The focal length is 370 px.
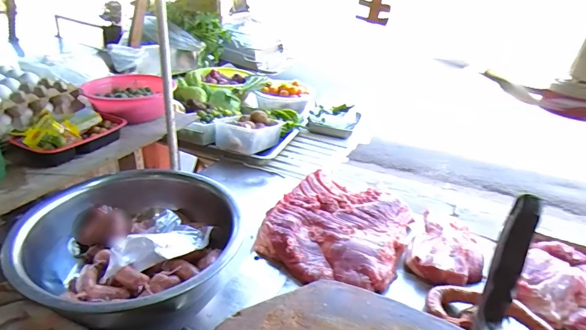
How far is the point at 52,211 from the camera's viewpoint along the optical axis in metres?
0.698

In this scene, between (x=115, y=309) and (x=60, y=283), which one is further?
(x=60, y=283)

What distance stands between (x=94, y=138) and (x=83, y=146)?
0.029m

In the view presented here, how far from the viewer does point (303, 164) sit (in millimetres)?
1198

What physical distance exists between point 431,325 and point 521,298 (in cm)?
27.0

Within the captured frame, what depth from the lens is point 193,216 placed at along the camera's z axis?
0.823 metres

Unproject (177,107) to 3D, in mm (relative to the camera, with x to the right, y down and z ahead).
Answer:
(-367, -184, 1184)

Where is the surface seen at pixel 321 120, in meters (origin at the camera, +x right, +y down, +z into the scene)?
(0.106, -0.165, 1.370)

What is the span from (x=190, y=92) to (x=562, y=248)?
1162 mm

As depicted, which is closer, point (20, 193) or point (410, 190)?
point (20, 193)

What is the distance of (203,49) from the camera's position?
1.581m

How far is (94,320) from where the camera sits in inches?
23.02

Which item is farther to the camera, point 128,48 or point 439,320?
point 128,48

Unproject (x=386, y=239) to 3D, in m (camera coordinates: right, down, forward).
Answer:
(0.198, 0.159, 0.793)

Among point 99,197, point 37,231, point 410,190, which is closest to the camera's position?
point 37,231

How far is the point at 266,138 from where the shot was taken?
1.171m

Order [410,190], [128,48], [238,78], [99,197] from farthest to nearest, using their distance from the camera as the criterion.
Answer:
[410,190]
[238,78]
[128,48]
[99,197]

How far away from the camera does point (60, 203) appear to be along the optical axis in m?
0.718

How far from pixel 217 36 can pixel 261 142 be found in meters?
0.673

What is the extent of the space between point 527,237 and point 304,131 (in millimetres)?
1098

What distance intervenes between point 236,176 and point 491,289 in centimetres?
82.1

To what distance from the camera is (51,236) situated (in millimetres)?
687

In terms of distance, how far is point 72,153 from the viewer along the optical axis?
2.624 ft
